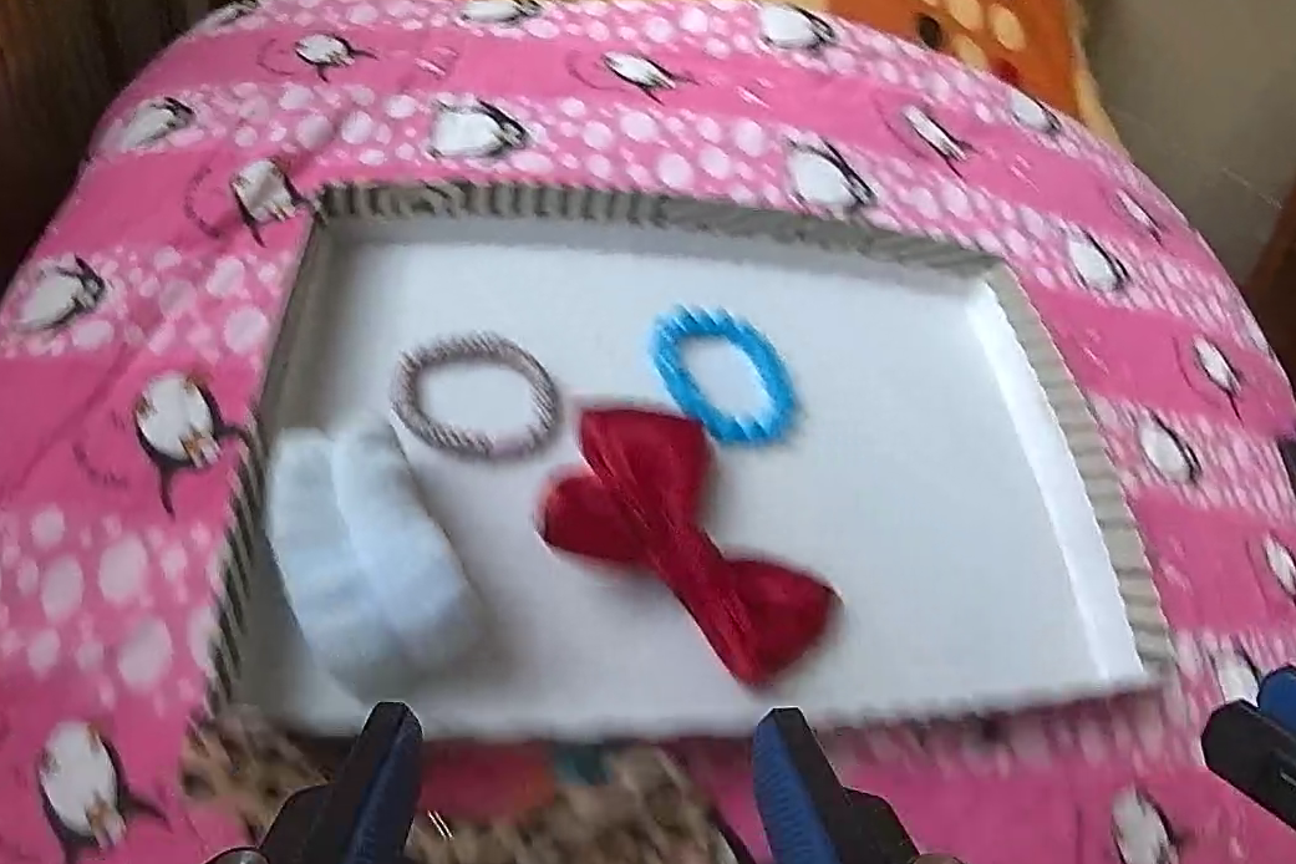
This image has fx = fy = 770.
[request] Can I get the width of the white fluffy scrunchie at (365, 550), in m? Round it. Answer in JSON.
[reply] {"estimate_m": 0.05}
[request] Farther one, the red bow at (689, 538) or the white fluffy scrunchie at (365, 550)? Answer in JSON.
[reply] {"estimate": "red bow"}
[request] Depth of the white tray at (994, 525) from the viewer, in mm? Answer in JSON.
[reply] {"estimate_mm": 290}
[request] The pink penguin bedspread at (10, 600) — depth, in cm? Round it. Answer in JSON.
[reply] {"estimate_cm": 22}
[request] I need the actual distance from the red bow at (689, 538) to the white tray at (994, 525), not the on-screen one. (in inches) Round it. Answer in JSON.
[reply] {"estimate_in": 6}
